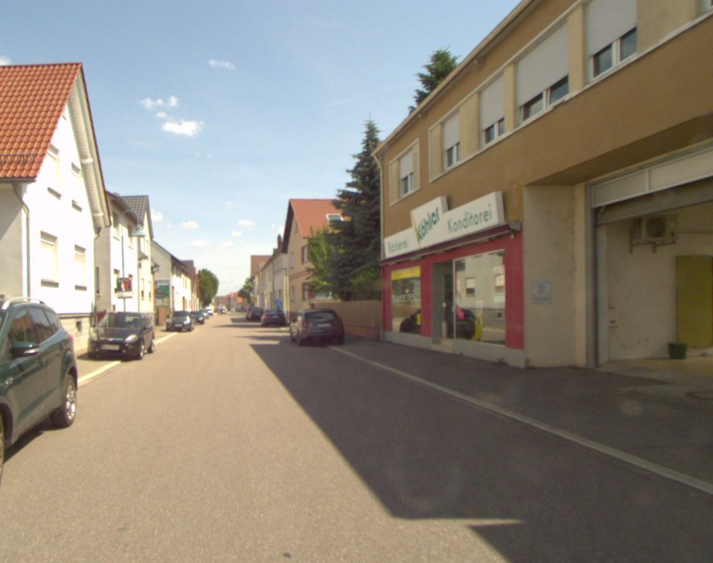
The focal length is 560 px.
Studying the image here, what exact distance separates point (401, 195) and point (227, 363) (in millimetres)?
9545

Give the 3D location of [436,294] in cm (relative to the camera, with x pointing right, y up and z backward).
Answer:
(219, -43, -1820)

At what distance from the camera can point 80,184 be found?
19.2 m

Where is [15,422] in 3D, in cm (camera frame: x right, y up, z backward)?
(-326, -135, -470)

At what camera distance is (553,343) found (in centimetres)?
1315

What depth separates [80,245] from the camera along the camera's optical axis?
18.7 m

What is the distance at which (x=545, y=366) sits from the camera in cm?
1308

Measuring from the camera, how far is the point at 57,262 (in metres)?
16.3

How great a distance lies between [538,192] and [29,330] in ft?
35.4

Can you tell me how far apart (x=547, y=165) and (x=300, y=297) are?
112 feet

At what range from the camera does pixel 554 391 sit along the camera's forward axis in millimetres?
10836

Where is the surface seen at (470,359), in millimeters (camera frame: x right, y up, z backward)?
(2746, -2091, -15569)

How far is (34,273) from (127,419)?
870 centimetres

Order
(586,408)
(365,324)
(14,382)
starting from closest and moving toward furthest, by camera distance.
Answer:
(14,382) → (586,408) → (365,324)

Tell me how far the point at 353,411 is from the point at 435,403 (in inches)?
68.2

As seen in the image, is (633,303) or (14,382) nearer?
(14,382)

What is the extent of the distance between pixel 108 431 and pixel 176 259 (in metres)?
56.2

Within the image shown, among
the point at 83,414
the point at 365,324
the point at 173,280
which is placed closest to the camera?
the point at 83,414

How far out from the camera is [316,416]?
8.32 metres

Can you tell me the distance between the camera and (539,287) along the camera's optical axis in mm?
13115

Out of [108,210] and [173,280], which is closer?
[108,210]

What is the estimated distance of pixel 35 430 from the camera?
5.30m

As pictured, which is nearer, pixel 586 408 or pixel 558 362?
pixel 586 408
